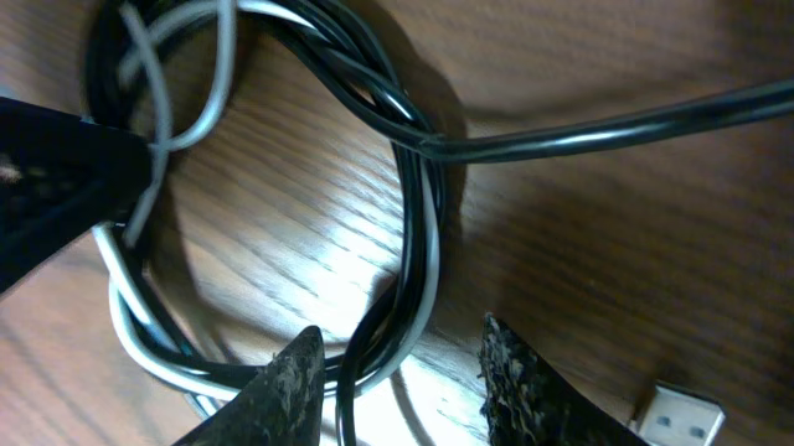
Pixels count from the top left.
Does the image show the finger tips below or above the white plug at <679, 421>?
above

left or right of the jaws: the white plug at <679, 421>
right

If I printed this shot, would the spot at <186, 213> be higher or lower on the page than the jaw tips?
higher

